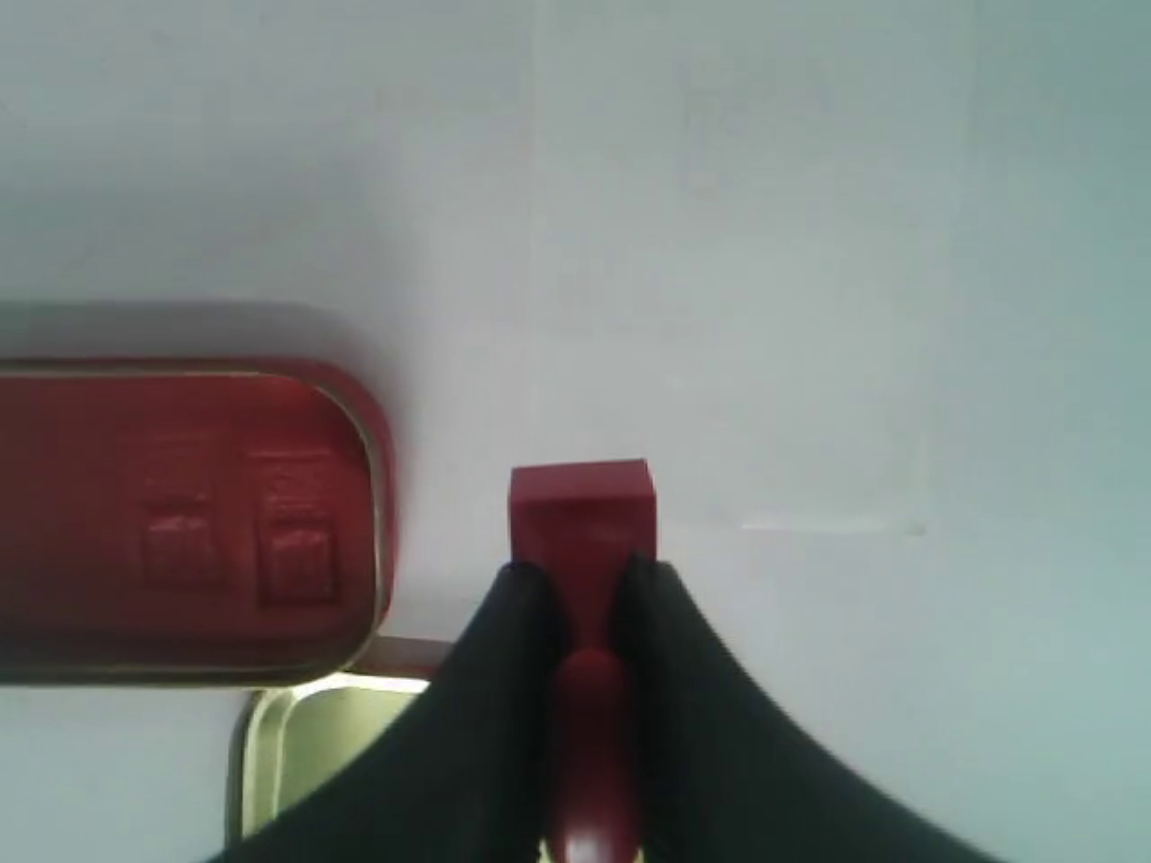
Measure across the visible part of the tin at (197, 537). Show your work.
Physical size ~ 8.2 cm
Edge pixels: (197, 362), (197, 682)
Apparent size = 682 - 362 = 320 px
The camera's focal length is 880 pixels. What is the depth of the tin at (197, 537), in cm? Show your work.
Depth = focal length * physical size / apparent size = 880 * 8.2 / 320 = 22.5 cm
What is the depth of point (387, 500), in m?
0.225
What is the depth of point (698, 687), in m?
0.084
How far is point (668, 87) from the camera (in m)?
0.214
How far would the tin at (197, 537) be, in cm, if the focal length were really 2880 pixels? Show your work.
Depth = focal length * physical size / apparent size = 2880 * 8.2 / 320 = 73.8 cm
